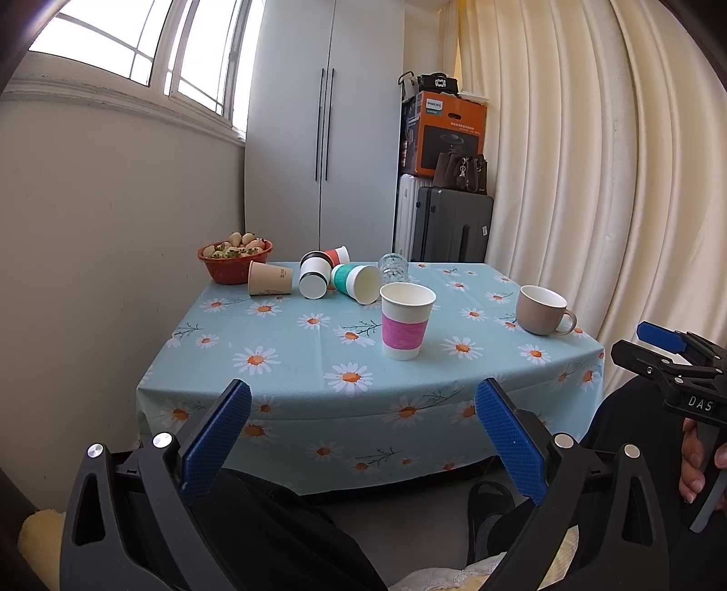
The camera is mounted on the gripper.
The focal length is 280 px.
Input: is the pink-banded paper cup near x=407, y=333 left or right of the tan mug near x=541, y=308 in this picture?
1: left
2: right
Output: 1
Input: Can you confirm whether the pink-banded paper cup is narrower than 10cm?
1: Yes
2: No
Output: 1
